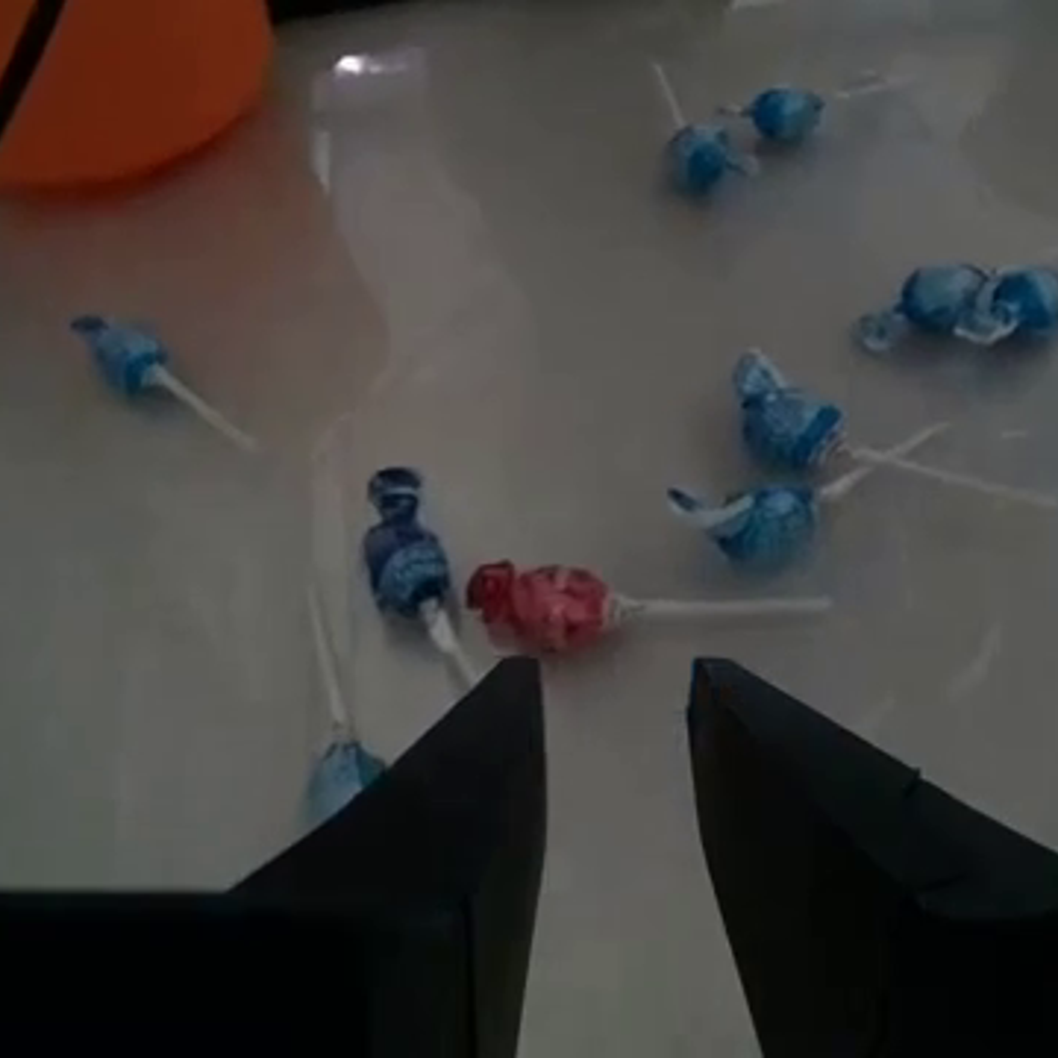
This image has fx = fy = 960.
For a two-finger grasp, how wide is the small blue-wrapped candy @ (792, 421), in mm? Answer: That'd be about 20 mm.
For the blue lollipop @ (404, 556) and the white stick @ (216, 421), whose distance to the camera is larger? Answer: The white stick, it's more distant.
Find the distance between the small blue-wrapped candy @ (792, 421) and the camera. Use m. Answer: 0.243 m.
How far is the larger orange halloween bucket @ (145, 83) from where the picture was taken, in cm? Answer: The depth is 34.2 cm.
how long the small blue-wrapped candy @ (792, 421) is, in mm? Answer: Probably 31 mm.
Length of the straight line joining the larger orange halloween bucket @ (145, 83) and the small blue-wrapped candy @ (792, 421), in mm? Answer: Roughly 265 mm in a straight line.
